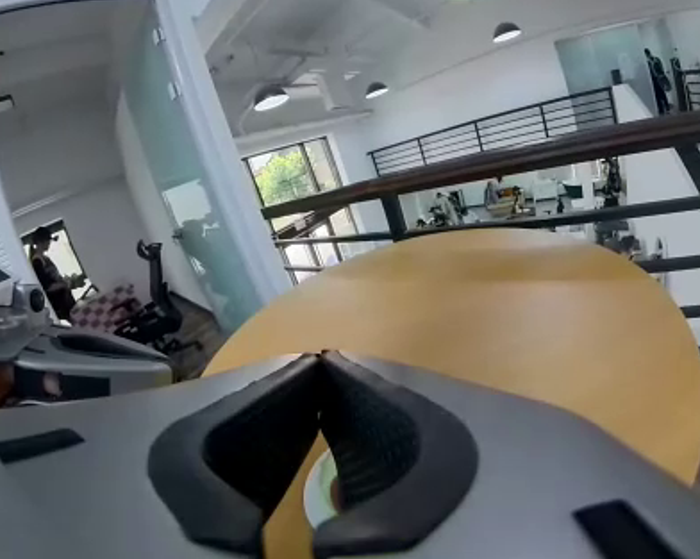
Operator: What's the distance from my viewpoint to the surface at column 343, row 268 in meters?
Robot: 0.93 meters.
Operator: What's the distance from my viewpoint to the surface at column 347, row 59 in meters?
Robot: 4.64 meters.
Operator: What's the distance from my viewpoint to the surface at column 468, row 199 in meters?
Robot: 6.59 meters.
